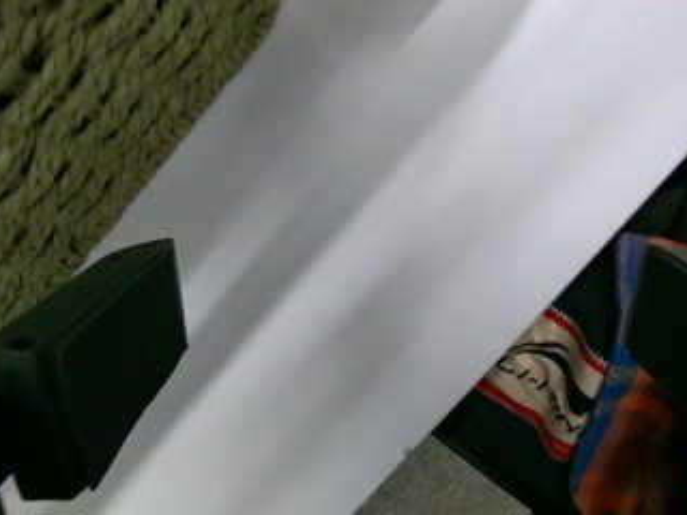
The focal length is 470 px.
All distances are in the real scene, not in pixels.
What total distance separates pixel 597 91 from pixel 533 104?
0.074ft

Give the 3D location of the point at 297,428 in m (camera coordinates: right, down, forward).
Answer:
(-0.016, 0.062, 0.169)

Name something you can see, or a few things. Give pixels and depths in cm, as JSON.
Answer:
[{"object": "basket", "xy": [46, 138], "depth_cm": 10.8}]

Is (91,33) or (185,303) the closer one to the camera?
(91,33)

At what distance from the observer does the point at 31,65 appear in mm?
92

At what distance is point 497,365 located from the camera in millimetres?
251

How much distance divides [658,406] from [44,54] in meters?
0.259

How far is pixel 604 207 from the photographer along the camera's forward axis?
6.16 inches

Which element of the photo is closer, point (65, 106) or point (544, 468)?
point (65, 106)

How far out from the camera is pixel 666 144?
15.3 centimetres

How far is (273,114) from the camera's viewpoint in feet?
0.519

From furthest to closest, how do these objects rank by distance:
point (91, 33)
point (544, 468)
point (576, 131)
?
1. point (544, 468)
2. point (576, 131)
3. point (91, 33)

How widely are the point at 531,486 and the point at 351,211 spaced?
0.253m

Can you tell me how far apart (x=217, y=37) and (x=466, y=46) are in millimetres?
79

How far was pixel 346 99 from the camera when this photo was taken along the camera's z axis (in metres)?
0.157

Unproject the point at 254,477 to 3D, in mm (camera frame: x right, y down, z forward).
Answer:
(-32, 80, 172)

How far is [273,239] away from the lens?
6.41 inches

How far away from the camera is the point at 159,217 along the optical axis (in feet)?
0.536
